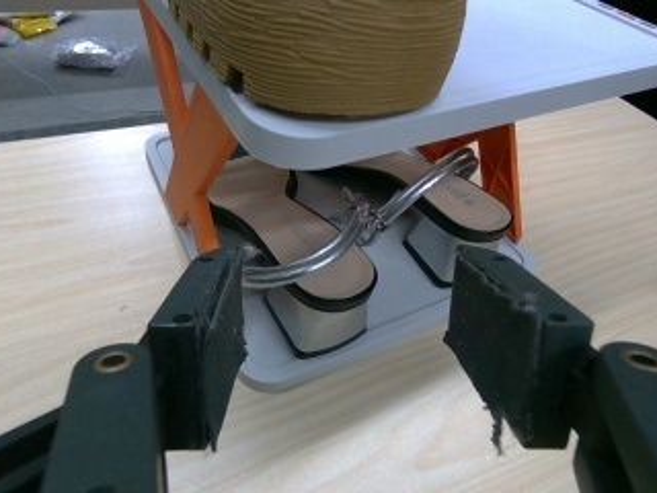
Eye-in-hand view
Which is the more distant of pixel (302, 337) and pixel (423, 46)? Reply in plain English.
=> Depth comparison of pixel (302, 337) and pixel (423, 46): the farther is pixel (302, 337).
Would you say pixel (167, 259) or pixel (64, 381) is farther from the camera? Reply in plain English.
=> Of the pair pixel (167, 259) and pixel (64, 381), the one farther out is pixel (167, 259).
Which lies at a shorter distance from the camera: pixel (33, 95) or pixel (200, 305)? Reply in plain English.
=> In the comparison between pixel (33, 95) and pixel (200, 305), the closer to the camera is pixel (200, 305).
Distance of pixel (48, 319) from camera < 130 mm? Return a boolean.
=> False
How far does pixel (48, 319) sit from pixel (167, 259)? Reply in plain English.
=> The estimated distance from pixel (48, 319) to pixel (167, 259) is 81 mm.
